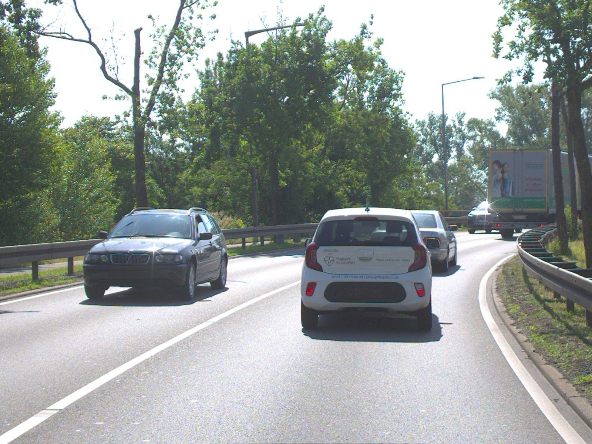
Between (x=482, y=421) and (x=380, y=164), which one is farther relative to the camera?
(x=380, y=164)

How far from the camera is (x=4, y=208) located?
35346mm

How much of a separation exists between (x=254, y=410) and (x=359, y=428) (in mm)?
957

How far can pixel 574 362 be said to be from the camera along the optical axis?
448 inches

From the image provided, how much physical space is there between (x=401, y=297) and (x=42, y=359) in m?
4.37

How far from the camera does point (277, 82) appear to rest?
4256 centimetres

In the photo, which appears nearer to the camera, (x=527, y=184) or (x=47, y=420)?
(x=47, y=420)

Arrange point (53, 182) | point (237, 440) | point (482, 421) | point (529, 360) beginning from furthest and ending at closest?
point (53, 182)
point (529, 360)
point (482, 421)
point (237, 440)

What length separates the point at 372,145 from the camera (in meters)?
60.4

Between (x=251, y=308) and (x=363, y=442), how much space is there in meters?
10.4

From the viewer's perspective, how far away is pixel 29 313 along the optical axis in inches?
684

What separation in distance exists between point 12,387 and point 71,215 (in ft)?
91.2

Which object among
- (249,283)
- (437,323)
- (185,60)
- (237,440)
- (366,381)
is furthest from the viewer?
(185,60)

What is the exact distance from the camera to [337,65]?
45.1 metres

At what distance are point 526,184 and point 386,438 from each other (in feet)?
146

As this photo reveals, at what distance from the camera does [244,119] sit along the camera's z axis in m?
45.5

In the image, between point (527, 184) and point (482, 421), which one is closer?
point (482, 421)

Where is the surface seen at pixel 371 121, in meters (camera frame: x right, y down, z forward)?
(3.64, -4.82, 60.85)

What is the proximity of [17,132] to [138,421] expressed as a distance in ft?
86.0

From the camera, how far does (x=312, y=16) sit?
141 ft

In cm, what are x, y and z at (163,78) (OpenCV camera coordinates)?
(-335, -361, 3216)

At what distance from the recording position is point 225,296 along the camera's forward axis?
67.5ft

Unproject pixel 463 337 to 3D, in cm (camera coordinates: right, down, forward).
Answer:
(191, 131, 1449)
